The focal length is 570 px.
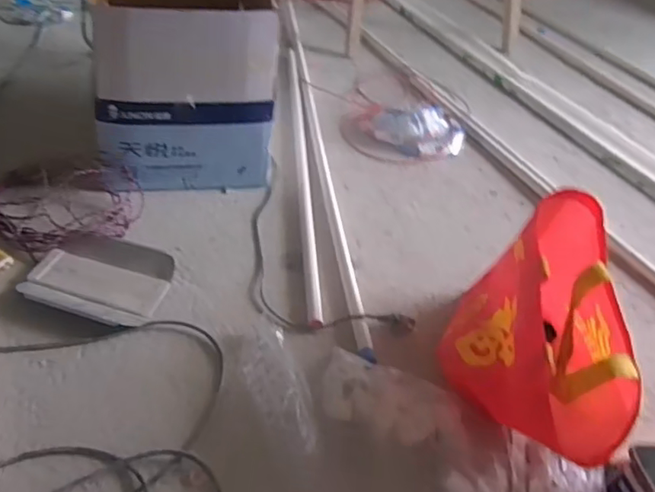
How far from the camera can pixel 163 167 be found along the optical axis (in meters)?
1.189

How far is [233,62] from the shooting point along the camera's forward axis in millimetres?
1055

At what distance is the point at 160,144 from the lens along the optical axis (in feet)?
3.816

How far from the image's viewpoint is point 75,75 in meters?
1.661

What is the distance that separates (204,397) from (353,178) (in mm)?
711

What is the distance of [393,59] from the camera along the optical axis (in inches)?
72.98

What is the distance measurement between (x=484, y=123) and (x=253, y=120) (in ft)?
2.538

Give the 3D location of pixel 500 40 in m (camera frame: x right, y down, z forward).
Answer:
(0.667, -0.801, 2.260)

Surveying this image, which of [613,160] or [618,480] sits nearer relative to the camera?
[618,480]

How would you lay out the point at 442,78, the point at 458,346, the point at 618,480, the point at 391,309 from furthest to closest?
the point at 442,78, the point at 391,309, the point at 458,346, the point at 618,480

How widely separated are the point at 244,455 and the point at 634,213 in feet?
3.693

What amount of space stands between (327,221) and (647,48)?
197.3cm

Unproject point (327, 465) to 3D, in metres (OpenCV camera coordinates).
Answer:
(-0.002, 0.302, 0.818)

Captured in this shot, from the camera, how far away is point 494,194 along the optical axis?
1.411 metres

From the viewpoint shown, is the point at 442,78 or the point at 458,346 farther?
the point at 442,78

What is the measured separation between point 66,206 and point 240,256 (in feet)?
1.177

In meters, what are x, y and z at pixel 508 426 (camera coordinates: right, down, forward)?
(0.253, 0.254, 0.860)

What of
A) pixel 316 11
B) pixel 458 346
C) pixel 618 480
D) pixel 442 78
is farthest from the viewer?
pixel 316 11

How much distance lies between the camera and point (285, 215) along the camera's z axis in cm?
124.7

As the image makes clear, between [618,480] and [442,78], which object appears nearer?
[618,480]

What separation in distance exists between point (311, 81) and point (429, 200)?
0.614m

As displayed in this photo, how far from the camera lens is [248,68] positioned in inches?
42.25

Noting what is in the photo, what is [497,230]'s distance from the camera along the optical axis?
128.0 centimetres
